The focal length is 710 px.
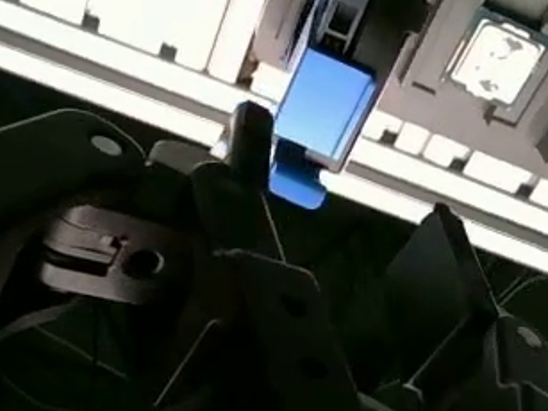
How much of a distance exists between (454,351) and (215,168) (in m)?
0.053

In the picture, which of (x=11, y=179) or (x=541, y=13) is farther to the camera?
(x=541, y=13)

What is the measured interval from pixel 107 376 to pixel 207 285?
5.152ft

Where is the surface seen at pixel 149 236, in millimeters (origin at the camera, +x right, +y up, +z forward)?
(-19, -5, 106)

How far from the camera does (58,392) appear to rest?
160.9 cm

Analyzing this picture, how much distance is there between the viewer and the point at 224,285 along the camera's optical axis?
0.094m

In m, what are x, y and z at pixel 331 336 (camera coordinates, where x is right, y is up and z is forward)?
(0.007, -0.017, 0.088)

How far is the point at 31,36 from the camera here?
359 millimetres

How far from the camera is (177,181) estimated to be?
0.115 meters

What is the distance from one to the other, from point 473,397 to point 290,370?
0.146 ft

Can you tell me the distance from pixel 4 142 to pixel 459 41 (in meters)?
0.265

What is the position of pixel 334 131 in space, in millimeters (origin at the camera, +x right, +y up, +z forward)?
(17, 20, 197)

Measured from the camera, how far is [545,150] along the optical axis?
339mm

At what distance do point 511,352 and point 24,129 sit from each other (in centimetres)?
8.4

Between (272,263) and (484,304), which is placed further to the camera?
(484,304)

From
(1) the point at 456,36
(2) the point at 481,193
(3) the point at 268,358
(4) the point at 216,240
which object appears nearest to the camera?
(3) the point at 268,358

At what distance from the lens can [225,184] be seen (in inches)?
4.64

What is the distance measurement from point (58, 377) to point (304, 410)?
163.5cm

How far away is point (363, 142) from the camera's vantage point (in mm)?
371

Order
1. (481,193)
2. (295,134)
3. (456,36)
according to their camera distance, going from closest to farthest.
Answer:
1. (295,134)
2. (456,36)
3. (481,193)

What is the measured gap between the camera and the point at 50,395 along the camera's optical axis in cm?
161.7

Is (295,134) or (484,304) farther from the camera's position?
(295,134)

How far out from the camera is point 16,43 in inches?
14.12
